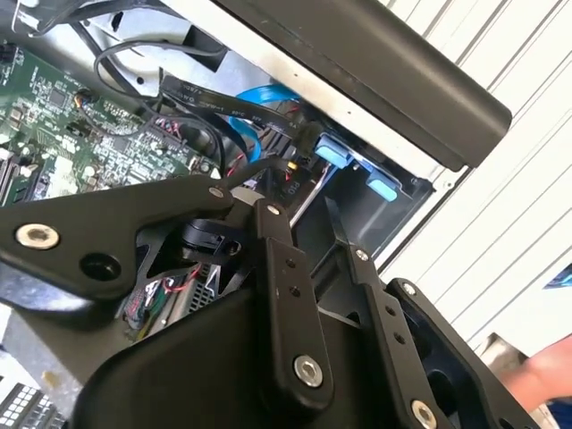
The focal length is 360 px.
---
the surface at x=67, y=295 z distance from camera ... 0.063 m
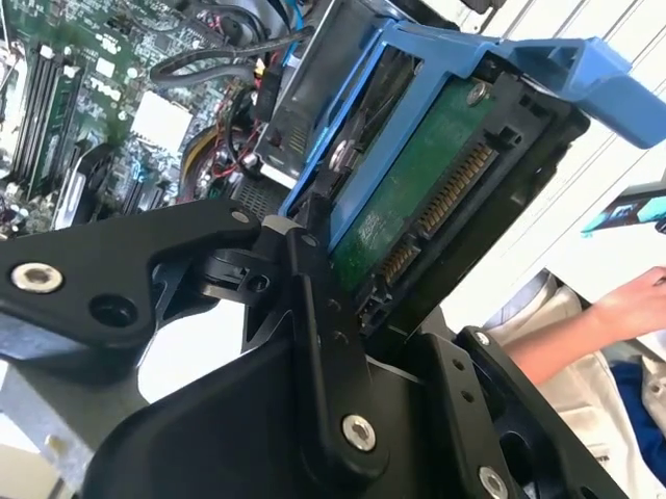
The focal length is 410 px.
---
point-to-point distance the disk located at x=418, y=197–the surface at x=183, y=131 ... 0.338 m
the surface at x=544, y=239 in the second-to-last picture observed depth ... 0.377 m
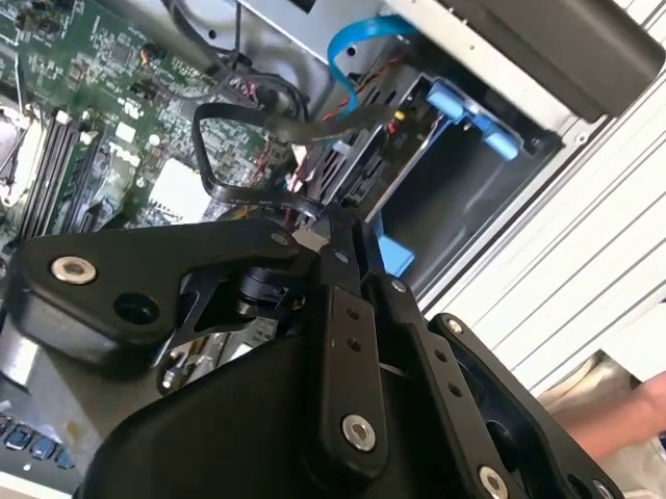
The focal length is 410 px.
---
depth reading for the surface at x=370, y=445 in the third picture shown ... 0.065 m
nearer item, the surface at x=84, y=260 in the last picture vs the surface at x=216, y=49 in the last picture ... the surface at x=84, y=260 in the last picture
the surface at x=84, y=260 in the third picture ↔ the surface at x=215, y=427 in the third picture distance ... 0.038 m
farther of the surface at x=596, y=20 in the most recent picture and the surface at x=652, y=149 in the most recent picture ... the surface at x=652, y=149 in the most recent picture
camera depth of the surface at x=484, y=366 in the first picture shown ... 0.094 m
